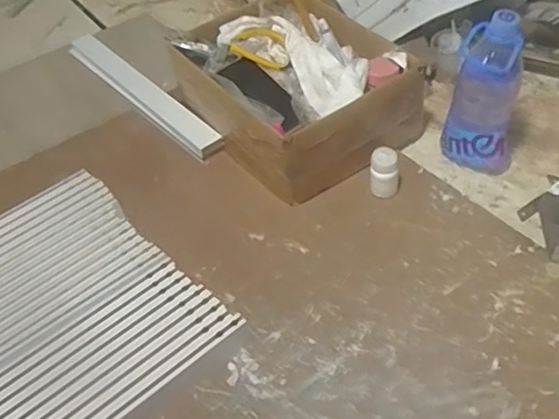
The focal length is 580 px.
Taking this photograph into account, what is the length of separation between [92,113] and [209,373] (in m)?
0.612

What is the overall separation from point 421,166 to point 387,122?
0.275 feet

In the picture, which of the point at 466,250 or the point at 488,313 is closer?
the point at 488,313

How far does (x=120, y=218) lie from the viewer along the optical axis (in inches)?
31.63

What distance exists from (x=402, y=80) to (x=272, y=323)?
1.222ft

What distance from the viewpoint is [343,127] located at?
771mm

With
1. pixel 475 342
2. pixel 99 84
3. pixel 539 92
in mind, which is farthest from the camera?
pixel 99 84

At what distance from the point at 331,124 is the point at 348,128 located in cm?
3.2

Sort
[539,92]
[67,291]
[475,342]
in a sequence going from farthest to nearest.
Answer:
[539,92] → [67,291] → [475,342]

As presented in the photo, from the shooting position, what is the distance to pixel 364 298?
69.2 centimetres

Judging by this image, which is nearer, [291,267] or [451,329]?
[451,329]

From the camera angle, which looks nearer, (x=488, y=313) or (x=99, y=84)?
(x=488, y=313)

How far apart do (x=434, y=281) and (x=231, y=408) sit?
0.279 meters

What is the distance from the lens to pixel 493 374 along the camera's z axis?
60.4cm

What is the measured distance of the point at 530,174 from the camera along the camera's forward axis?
82.3 centimetres

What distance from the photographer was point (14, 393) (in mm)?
624

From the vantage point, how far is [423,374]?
620 millimetres

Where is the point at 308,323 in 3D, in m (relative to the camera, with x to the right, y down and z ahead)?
(0.035, 0.133, 0.680)

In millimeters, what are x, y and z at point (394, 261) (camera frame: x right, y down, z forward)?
(144, 65, 722)

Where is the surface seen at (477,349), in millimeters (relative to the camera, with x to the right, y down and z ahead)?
(216, 153, 628)

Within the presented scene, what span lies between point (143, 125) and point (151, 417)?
532mm

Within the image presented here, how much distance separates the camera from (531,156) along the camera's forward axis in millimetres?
847

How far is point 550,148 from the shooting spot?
2.793 feet
